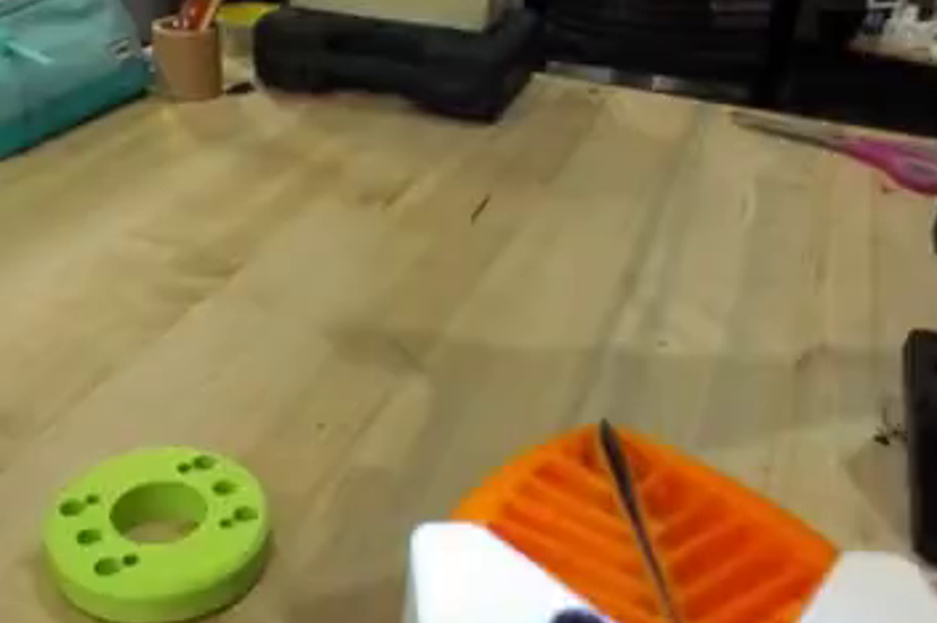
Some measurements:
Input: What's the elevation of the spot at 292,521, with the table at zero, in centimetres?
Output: Measured up from the table, the spot at 292,521 is at 0.0 centimetres.
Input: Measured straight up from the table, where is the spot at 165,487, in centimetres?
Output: The spot at 165,487 is 1.7 centimetres above the table.
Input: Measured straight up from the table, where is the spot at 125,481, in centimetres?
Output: Measured up from the table, the spot at 125,481 is at 2.0 centimetres.
